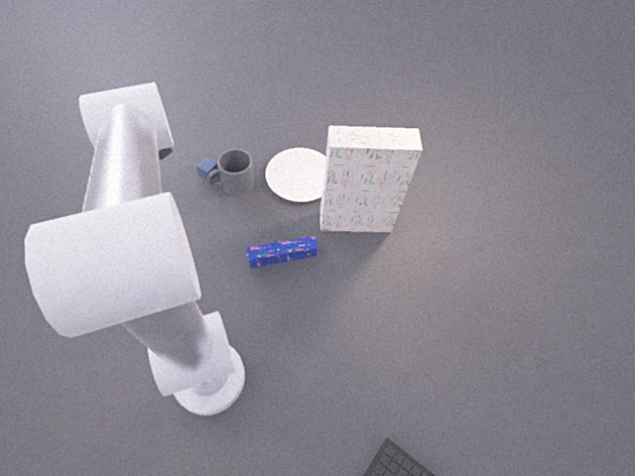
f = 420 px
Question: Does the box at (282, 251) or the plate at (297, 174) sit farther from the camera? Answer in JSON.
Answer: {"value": "plate"}

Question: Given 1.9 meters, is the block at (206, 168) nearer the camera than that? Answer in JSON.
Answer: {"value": true}

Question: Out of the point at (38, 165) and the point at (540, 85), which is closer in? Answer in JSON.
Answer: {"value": "point at (38, 165)"}

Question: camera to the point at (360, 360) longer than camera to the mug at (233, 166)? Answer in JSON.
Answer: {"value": false}

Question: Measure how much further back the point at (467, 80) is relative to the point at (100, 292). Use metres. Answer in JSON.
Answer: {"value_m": 1.093}

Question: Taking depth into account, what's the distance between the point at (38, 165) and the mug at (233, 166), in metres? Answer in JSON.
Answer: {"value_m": 0.533}

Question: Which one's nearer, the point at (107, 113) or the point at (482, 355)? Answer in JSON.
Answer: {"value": "point at (107, 113)"}

